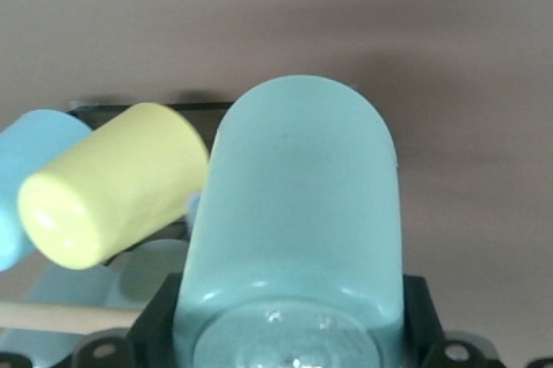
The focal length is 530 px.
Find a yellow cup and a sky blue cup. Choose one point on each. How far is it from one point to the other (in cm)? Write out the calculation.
Yellow cup: pixel (124, 181), depth ≈ 28.5 cm
Sky blue cup: pixel (290, 311), depth ≈ 11.4 cm
Gap in the image plane ≈ 10.5 cm
Depth gap = 28.5 − 11.4 = 17.1 cm
Total distance = √(gap in the image plane² + depth gap²) = √(10.5² + 17.1²) = 20.1 cm
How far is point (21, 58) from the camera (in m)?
0.426
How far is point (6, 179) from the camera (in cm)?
29.2
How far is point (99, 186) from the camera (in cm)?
27.6
